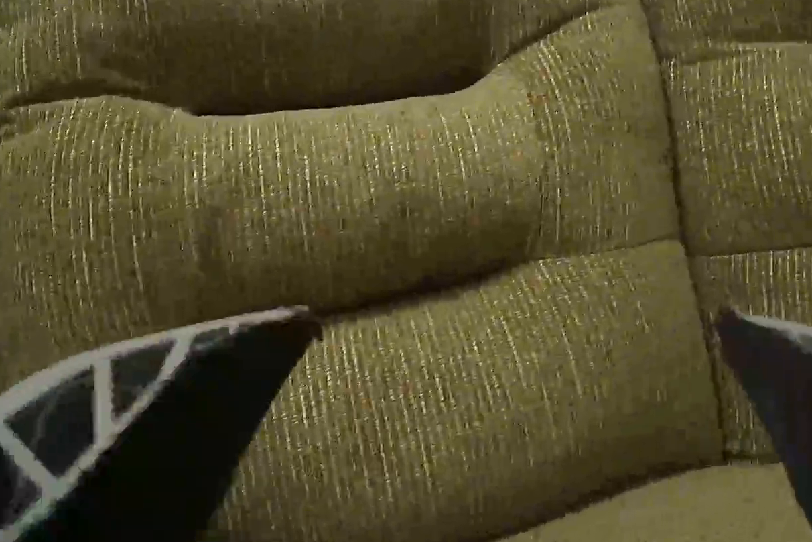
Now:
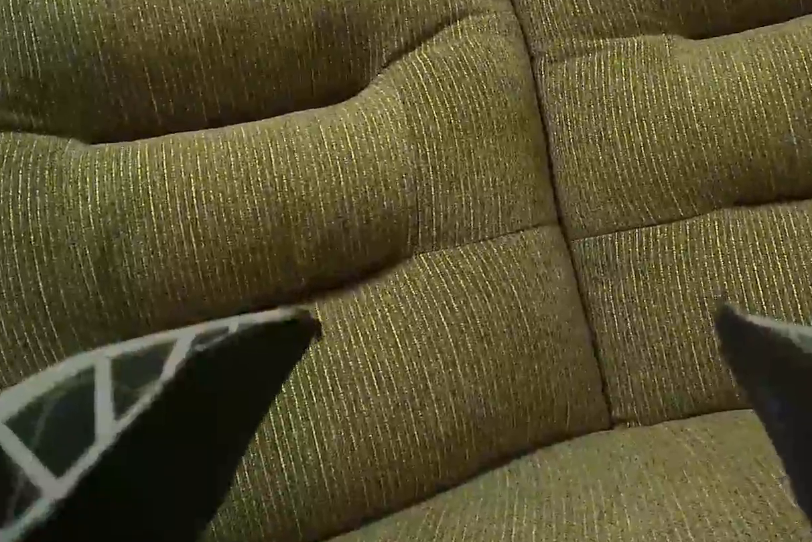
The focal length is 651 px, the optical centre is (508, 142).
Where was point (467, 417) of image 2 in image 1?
[583, 441]
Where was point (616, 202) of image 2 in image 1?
[751, 220]
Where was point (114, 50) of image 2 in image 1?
[229, 17]
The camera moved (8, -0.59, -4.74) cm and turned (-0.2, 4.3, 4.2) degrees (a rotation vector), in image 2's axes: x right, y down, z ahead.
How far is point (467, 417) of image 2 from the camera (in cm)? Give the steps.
Match in image 1: (583, 441)
Lens distortion: too large to triangulate
Estimated depth ≈ 59.4 cm
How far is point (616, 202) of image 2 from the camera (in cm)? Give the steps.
Match in image 1: (751, 220)
Lens distortion: small
Corrected for the turn = (751, 220) rotated by (0.2, -4.3, -4.2) degrees = (702, 200)
Disparity in x = 702 - 616 = 86 px
Pixels from centre = 702 - 508 = 194 px
Depth = (focal length * move right - pixels from centre * move ahead) / disparity = (651 * 8 - 194 * (-4.74)) / 86 = (5208 - (-919.56)) / 86 = 6127.56 / 86 = 71.3 cm
